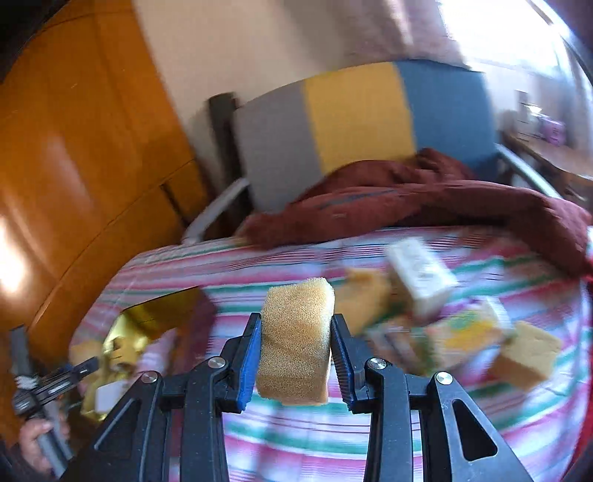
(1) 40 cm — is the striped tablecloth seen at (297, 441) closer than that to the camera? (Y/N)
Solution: Y
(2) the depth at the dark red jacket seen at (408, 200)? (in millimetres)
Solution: approximately 353 mm
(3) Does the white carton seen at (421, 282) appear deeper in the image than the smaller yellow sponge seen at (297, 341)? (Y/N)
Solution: Y
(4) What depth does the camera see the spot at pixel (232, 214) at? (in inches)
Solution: approximately 47.0 in
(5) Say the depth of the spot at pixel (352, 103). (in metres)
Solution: approximately 0.689 m
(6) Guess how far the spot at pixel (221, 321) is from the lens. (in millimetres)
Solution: approximately 351 mm
